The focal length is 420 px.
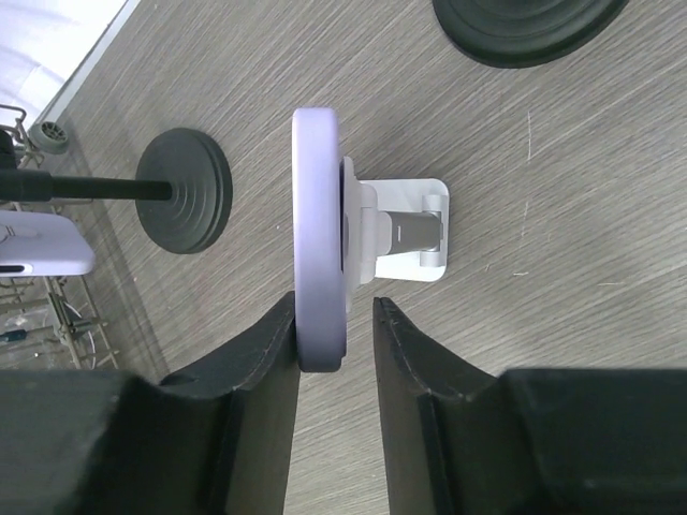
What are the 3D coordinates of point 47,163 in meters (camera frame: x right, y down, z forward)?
(-0.331, -0.104, 0.462)

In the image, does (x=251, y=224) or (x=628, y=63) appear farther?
(x=251, y=224)

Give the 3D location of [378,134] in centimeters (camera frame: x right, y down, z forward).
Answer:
(2.3, -8.4, 28.9)

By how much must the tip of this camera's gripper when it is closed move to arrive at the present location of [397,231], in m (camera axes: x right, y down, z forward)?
(0.028, -0.030, 0.053)

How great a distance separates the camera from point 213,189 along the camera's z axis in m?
0.35

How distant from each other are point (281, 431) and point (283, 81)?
29.2cm

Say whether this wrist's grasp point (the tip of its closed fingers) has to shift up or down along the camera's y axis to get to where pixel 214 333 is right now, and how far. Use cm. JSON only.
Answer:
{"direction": "down", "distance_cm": 5.1}

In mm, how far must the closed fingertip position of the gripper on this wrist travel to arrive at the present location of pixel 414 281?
143

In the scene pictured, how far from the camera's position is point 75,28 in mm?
439

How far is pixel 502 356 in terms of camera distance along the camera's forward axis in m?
0.26

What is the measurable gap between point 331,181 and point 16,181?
252mm

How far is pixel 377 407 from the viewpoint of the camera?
30.4 cm

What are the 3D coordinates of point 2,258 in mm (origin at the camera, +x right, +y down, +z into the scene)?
(-204, 1, 248)

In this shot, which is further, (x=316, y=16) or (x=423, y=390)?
(x=316, y=16)

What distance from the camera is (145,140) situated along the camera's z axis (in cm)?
40.4

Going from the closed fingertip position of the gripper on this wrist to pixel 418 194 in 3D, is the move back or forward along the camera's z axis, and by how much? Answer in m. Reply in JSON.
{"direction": "forward", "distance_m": 0.117}

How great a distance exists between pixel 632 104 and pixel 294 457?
33.6 centimetres

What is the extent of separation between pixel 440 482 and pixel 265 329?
0.06m

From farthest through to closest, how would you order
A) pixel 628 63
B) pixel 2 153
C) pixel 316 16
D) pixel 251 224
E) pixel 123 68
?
pixel 123 68 > pixel 251 224 > pixel 316 16 > pixel 2 153 > pixel 628 63

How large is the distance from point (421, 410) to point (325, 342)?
5.9cm

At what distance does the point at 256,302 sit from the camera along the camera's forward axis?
0.35m

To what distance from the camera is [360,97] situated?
0.29 meters

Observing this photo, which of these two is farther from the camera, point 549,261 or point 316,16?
point 316,16

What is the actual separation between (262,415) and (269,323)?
0.04 metres

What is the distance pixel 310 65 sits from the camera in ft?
1.02

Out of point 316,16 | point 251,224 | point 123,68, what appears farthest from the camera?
point 123,68

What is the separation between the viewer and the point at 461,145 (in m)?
0.26
